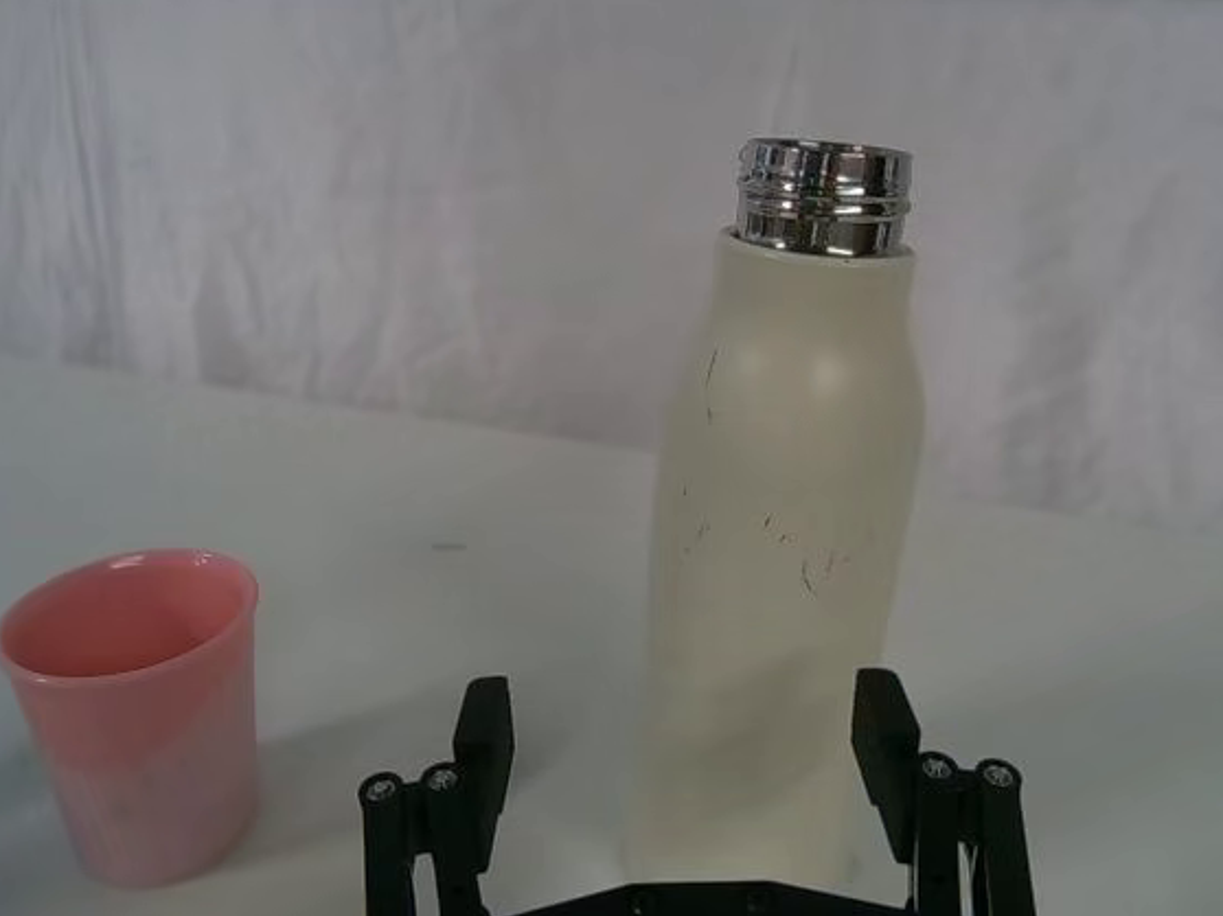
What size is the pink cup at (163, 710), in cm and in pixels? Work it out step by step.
Real size ~ 10.0 cm
Opposite edges: (103, 562), (222, 854)
Size in pixels = sqrt((222 - 103)**2 + (854 - 562)**2) = 315 px
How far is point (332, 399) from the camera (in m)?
0.70
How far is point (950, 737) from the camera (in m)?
0.34
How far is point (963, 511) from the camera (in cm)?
54.3
